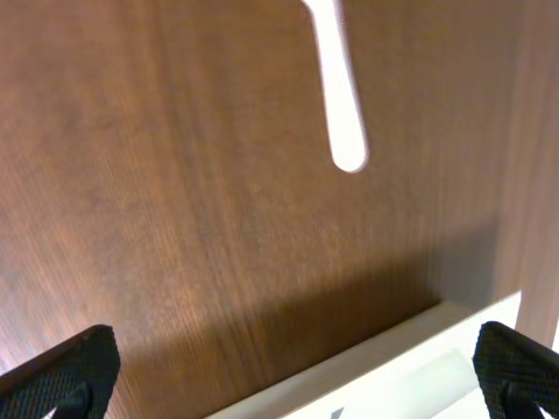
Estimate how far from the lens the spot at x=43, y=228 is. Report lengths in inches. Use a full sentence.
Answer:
From the viewpoint of this photo, the spot at x=43, y=228 is 7.1 inches away.
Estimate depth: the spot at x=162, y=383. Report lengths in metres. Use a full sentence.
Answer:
The spot at x=162, y=383 has a depth from the camera of 0.236 metres.
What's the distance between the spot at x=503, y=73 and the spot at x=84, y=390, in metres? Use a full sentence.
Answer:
The segment joining the spot at x=503, y=73 and the spot at x=84, y=390 has a length of 0.323 metres.
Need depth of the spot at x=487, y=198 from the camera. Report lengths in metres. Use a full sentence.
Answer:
In this image, the depth of the spot at x=487, y=198 is roughly 0.317 metres.
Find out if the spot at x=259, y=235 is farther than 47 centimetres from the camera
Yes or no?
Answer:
No
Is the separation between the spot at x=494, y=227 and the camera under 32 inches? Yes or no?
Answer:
Yes
